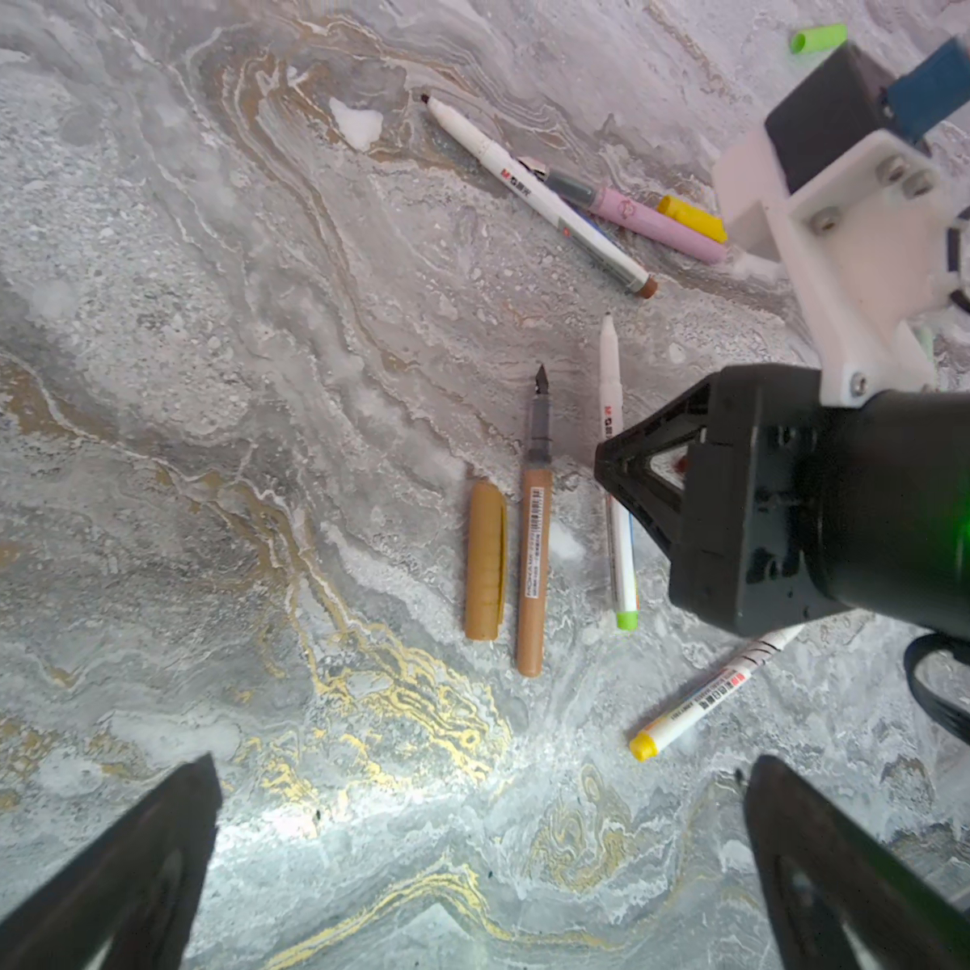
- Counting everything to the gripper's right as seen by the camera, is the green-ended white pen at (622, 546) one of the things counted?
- yes
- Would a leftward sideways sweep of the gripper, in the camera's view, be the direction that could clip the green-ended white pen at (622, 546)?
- no
